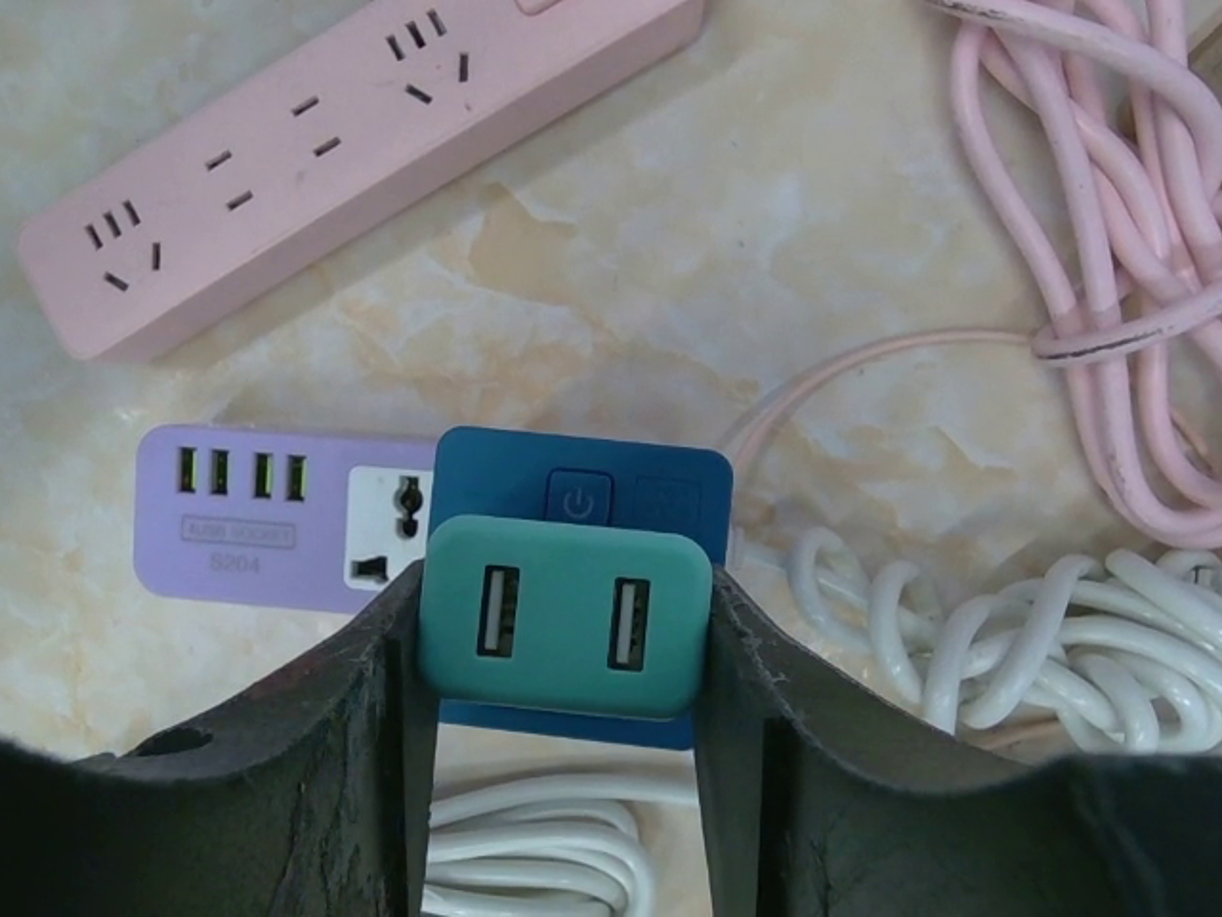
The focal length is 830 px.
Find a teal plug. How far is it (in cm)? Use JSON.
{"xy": [566, 606], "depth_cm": 11.5}
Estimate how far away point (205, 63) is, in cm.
24.7
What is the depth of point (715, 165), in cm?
24.1
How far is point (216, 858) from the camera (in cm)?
5.3
